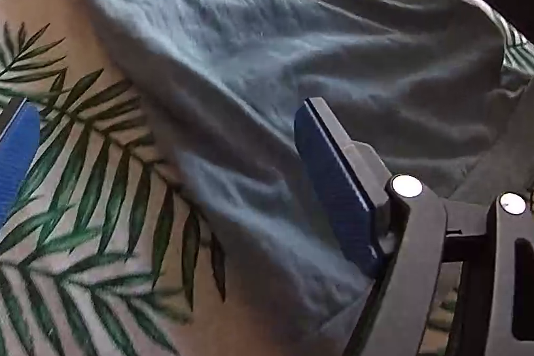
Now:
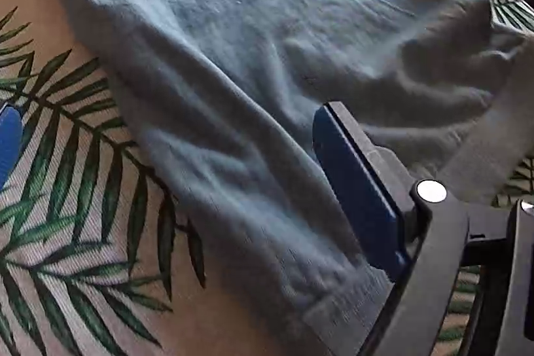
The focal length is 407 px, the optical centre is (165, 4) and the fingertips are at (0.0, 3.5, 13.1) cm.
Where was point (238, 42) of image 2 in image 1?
[260, 74]
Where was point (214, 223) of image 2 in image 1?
[239, 240]
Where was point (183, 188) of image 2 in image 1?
[211, 207]
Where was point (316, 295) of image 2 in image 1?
[332, 310]
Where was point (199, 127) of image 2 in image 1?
[225, 152]
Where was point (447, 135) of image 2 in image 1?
[455, 166]
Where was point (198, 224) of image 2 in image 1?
[223, 240]
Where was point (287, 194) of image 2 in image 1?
[307, 215]
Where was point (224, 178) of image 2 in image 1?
[250, 200]
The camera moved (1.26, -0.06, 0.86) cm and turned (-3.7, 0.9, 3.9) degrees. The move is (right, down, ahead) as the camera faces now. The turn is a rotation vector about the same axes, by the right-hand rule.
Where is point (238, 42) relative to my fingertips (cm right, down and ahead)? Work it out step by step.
In image 1: (260, 74)
Lens distortion: too large to triangulate
Depth: about 17.1 cm
Right of the camera = (x - centre x) * depth / focal length = (238 - 165) * 17.1 / 407 = 3.1 cm
Down from the camera = (y - centre y) * depth / focal length = (42 - 4) * 17.1 / 407 = 1.6 cm
Offset = (right, down, depth) - fingertips = (3.1, 1.6, 17.1) - (0.0, 3.5, 13.1) = (3.1, -1.9, 4.0) cm
Would the fingertips close on that exact spot? no
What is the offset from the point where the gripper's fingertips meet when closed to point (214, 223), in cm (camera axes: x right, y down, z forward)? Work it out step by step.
In image 1: (239, 240)
Lens distortion: too large to triangulate
Depth: about 11.7 cm
Right of the camera: about 1.6 cm
Down from the camera: about 7.1 cm
Offset = (right, down, depth) - fingertips = (1.6, 7.1, 11.7) - (0.0, 3.5, 13.1) = (1.6, 3.6, -1.4) cm
Would the fingertips close on that exact spot? no
